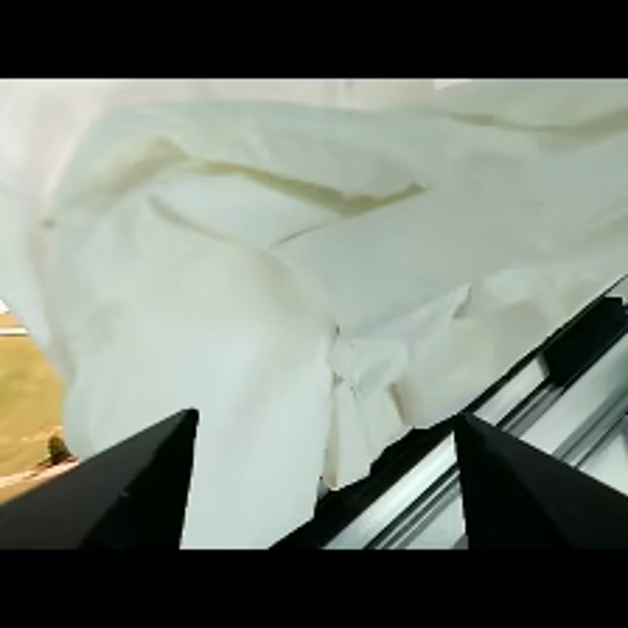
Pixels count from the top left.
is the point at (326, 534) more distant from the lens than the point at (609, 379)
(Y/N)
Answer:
N
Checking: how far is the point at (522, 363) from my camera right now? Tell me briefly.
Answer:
The point at (522, 363) sits about 0.603 m away.
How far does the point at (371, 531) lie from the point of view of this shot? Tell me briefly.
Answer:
About 0.548 m from the camera.
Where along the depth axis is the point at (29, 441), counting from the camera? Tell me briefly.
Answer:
Roughly 0.392 m.
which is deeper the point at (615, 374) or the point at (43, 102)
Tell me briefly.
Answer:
The point at (615, 374), it's more distant.
